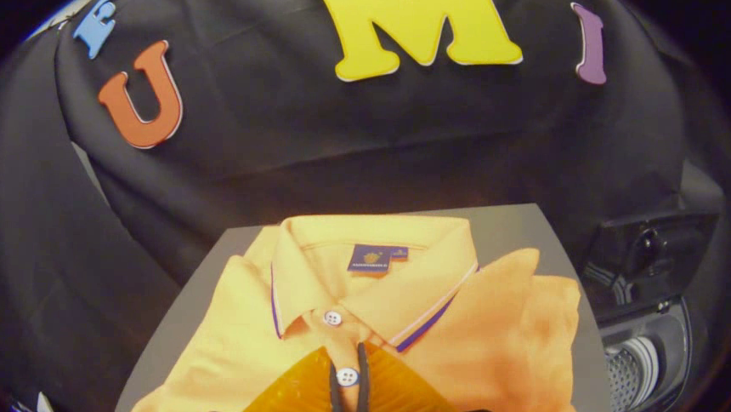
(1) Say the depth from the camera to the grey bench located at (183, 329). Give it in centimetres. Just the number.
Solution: 17.6
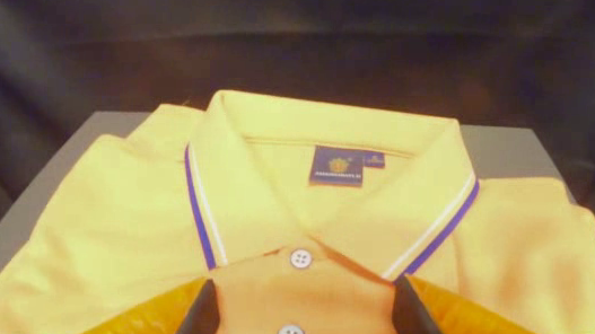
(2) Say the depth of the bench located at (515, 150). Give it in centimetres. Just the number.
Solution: 22.4
